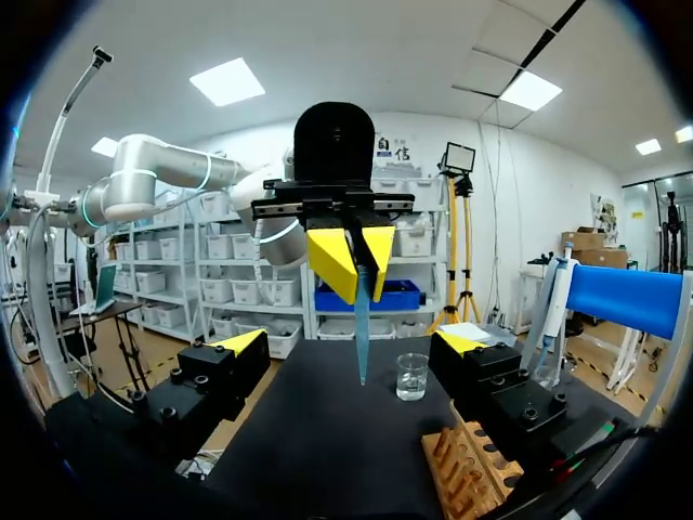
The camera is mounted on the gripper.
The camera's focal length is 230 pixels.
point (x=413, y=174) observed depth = 2.315 m
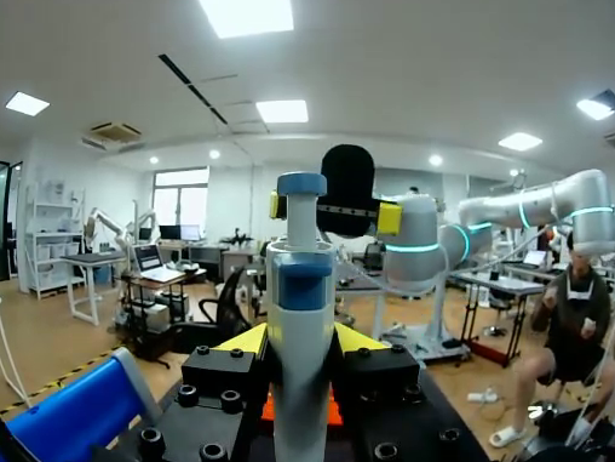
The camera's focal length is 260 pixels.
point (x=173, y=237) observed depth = 5.330 m
